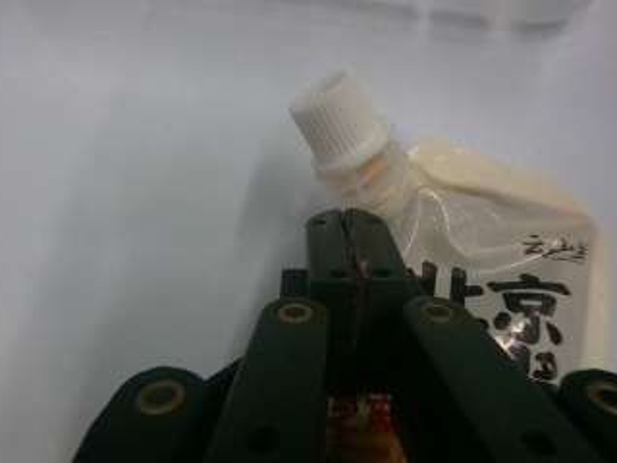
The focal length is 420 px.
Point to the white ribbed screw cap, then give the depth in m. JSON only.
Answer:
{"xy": [338, 114], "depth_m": 0.092}

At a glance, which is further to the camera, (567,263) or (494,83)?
(494,83)

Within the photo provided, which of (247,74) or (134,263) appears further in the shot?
(247,74)

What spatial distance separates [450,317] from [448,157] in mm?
75

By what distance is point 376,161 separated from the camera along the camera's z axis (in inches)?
3.81

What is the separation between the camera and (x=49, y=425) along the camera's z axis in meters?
0.11

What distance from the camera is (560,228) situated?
11.2 cm

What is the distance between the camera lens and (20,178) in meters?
0.13

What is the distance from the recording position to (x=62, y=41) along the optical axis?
0.15m

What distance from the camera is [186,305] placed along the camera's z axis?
117mm

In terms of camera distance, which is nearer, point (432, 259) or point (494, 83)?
point (432, 259)

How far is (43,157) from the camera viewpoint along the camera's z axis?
0.13 metres

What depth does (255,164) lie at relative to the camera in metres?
0.13

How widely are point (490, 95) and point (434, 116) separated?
0.02m

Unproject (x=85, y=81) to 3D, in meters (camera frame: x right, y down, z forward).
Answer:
(-0.076, -0.051, 0.141)

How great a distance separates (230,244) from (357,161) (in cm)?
4.8

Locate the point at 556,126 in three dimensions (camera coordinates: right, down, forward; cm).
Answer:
(7.9, -3.4, 13.5)

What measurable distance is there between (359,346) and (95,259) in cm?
8.6
